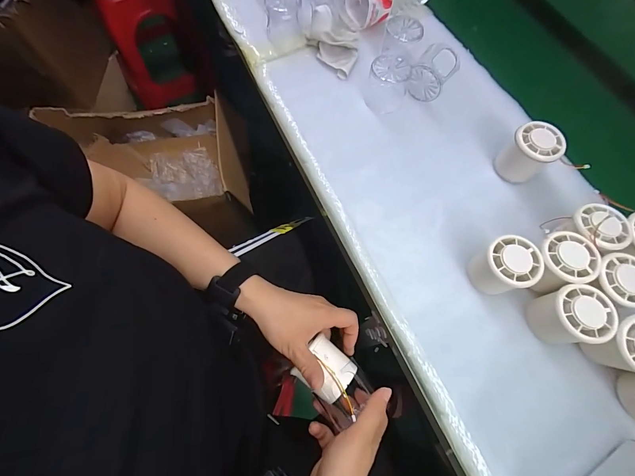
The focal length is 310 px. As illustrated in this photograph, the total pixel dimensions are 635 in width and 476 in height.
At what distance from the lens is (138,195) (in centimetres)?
34.1

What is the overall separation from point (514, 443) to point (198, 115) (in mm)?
1035

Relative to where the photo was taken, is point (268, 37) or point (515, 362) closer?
point (515, 362)

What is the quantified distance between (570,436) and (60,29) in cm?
185.0

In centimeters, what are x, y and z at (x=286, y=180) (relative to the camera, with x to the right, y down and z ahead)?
(-12.4, -23.2, 126.8)

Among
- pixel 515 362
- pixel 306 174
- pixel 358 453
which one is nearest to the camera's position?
pixel 358 453

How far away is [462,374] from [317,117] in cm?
39.0

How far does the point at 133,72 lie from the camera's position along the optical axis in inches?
49.54

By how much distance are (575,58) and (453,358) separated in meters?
0.703

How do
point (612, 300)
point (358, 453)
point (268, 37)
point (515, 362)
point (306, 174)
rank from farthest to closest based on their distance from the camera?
1. point (268, 37)
2. point (306, 174)
3. point (515, 362)
4. point (612, 300)
5. point (358, 453)

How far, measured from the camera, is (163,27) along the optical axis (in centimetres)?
153.0

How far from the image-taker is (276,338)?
1.060ft

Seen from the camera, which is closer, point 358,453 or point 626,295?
point 358,453

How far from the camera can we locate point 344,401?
0.367 metres

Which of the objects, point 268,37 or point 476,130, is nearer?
point 476,130

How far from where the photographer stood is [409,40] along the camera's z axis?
1.472ft

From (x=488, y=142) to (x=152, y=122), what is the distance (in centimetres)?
96.7

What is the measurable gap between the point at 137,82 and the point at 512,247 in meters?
1.498

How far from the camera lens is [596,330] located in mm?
296

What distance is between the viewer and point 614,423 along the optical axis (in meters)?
0.314

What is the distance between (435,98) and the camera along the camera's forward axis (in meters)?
0.454

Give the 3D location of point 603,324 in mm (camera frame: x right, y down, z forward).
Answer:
(271, 82, 298)

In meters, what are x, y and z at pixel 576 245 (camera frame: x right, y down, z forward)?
(0.268, 0.008, 0.325)
